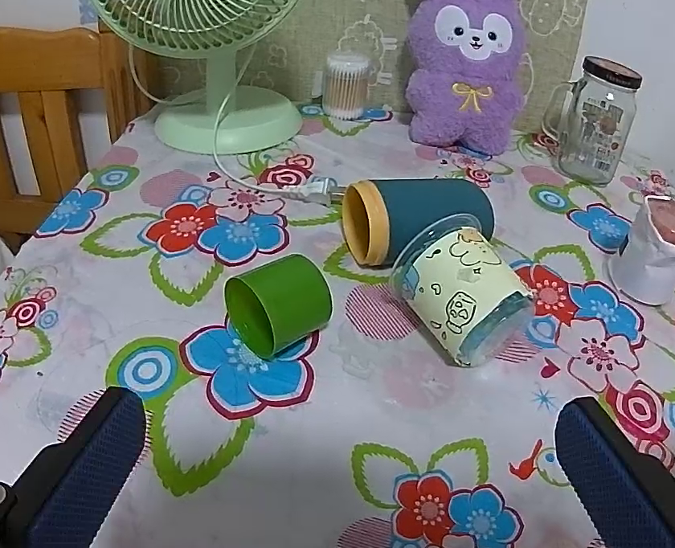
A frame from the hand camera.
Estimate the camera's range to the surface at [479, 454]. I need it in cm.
It's roughly 25.0 centimetres from the lens.
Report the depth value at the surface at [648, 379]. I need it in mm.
I'd estimate 293 millimetres.
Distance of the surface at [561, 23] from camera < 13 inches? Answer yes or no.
No
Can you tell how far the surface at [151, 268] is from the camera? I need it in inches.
About 13.6 inches from the camera.
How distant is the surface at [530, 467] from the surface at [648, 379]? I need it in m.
Looks like 0.126 metres.
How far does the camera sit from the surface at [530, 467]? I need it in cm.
I'd estimate 24.3 centimetres.
